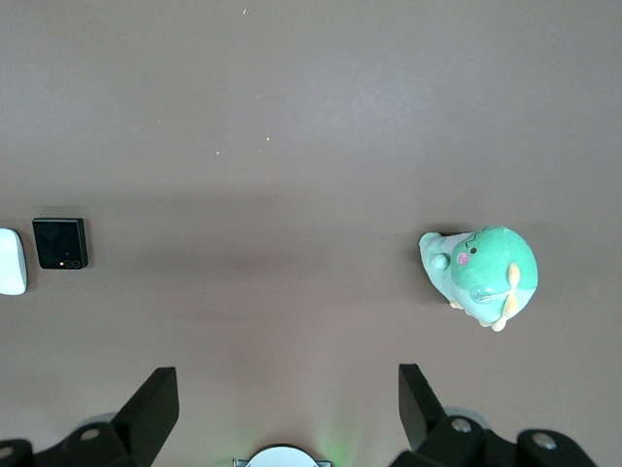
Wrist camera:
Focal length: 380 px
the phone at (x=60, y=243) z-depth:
59 centimetres.
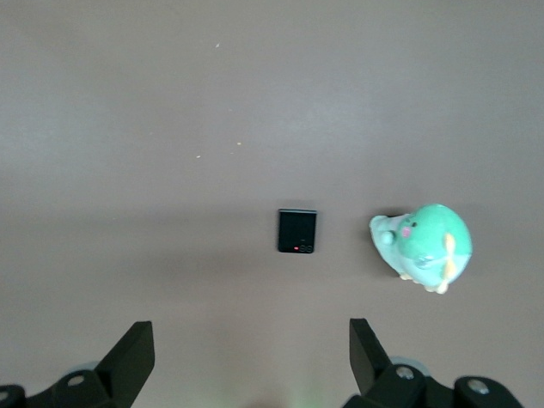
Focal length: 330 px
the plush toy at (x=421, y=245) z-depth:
48 centimetres.
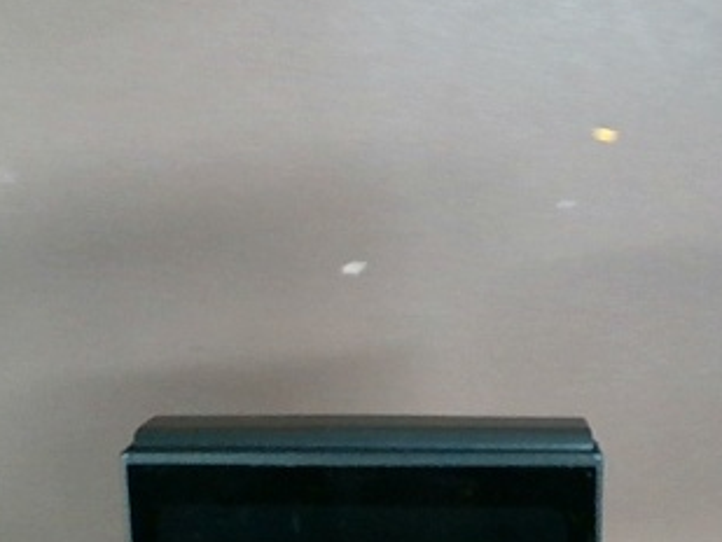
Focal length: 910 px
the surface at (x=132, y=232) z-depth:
26 centimetres.
